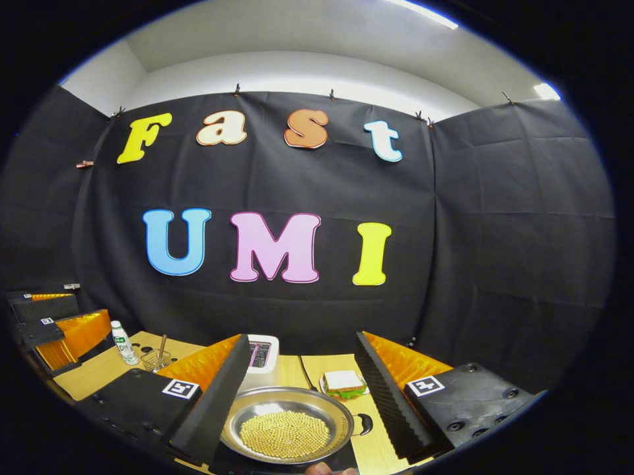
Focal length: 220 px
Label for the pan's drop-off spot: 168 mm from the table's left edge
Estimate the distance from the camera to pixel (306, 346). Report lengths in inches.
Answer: 33.7
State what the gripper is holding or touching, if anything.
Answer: Nothing; the jaws are open.
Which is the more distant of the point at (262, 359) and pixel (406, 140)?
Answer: pixel (406, 140)
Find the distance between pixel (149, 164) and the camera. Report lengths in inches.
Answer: 27.6
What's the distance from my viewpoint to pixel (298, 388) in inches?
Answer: 14.9
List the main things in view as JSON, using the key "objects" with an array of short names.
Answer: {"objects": ["colorful letters", "black cloth backdrop", "wooden table", "metal pan", "small yellowish pieces", "white container", "white bottle", "sandwich-like item", "black and orange gripper jaws", "black and orange device at left"]}
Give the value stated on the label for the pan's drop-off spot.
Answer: The label gives 168 mm.
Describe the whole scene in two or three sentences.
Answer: A fisheye view shows a light wooden table in front of black cloth hung as a backdrop, with colorful letters on it spelling "Fast UMI". On the table are a metal pan full of small yellowish pieces, a white container, a white bottle and a sandwich-like item. Black and orange gripper jaws reach in from the bottom, and another similar device sits at the left.
